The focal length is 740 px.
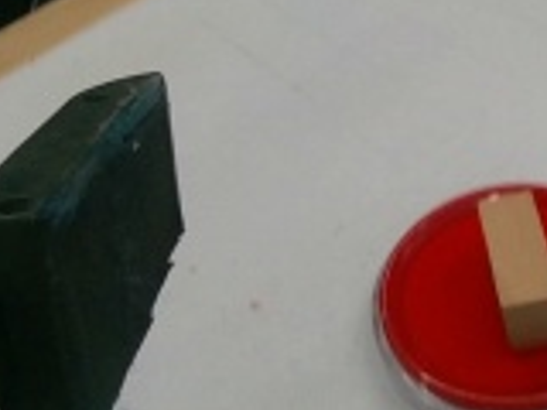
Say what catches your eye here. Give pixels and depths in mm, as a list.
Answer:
- block (517, 271): 177 mm

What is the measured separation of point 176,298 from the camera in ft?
0.87

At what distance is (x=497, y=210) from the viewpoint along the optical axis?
192 mm

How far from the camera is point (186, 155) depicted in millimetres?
316

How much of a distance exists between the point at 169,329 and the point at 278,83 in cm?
12.4

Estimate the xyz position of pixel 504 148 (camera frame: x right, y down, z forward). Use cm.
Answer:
(8.3, -2.0, 25.6)

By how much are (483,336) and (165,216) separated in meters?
0.12

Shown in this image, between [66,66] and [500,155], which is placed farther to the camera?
[66,66]

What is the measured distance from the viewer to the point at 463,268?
0.699 ft

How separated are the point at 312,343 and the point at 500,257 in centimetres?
7.3

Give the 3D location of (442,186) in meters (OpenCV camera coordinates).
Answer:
(0.060, -0.007, 0.255)

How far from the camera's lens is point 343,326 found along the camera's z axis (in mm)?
231

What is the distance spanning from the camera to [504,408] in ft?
0.59

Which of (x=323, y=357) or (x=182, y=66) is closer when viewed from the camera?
(x=323, y=357)

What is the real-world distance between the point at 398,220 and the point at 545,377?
0.278 ft

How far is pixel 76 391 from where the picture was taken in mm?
83

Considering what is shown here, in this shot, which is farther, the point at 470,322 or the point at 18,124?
the point at 18,124

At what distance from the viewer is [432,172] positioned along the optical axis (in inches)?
10.26
